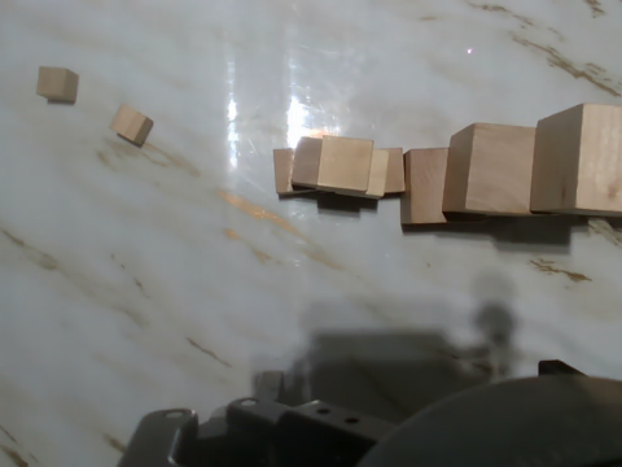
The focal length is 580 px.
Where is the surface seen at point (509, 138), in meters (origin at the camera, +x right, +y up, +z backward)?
(0.109, 0.052, -0.324)

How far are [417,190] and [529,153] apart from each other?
0.246 ft

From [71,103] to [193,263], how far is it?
145 millimetres

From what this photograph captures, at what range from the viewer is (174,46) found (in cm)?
42.3

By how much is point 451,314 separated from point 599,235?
121 mm

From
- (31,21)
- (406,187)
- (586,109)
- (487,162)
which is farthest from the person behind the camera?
(31,21)

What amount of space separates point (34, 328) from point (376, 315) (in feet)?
0.82

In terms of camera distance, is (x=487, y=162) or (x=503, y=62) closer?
(x=487, y=162)

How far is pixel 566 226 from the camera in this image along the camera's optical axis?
42.8cm

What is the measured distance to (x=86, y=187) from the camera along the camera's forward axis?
0.42m

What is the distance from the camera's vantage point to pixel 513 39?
0.42m

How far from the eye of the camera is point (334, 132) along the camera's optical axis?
425mm

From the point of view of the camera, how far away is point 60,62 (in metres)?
0.42

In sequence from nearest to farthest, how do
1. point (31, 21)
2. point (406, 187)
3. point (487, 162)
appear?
point (487, 162) < point (406, 187) < point (31, 21)

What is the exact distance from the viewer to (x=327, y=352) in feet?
1.40

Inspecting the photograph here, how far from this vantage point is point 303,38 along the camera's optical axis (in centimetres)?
42.4

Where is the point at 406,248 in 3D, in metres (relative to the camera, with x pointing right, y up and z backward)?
(0.069, -0.011, -0.427)

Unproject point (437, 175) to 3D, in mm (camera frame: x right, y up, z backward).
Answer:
(81, 37, -377)

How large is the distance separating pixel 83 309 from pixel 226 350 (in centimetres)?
10.8

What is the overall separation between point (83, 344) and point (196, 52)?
0.746 feet

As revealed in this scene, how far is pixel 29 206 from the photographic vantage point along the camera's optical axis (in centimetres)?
42.5

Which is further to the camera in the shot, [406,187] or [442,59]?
[442,59]
